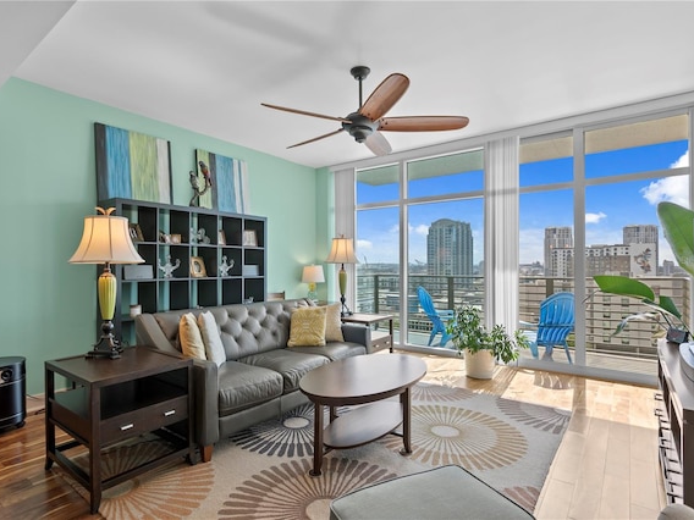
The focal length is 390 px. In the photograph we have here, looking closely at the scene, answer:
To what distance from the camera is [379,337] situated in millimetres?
4472

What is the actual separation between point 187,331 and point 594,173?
4.32 metres

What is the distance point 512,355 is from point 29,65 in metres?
5.05

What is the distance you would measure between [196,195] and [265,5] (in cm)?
252

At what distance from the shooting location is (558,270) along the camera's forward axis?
4503 mm

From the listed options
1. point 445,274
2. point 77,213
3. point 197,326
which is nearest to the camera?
point 197,326

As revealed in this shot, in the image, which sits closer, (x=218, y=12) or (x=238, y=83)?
(x=218, y=12)

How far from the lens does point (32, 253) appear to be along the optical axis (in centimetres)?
321

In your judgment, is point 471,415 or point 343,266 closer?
point 471,415

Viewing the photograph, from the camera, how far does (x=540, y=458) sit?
2.50 m

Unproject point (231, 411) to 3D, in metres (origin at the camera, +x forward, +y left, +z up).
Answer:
(2.51, 0.74, -0.98)

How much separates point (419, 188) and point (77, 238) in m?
4.07

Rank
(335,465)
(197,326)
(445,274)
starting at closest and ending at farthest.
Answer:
(335,465)
(197,326)
(445,274)

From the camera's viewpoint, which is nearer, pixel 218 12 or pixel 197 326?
pixel 218 12

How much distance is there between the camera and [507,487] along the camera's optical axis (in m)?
2.17

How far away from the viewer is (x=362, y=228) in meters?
6.05

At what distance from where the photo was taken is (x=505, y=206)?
473cm

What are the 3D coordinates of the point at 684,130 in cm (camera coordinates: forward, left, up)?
(389, -323, 125)

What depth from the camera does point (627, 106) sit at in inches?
155

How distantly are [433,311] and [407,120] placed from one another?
309 cm

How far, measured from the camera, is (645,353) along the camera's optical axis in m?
4.14

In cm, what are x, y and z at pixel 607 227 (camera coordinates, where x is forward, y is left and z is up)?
(422, -273, 34)

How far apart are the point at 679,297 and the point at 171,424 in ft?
15.0
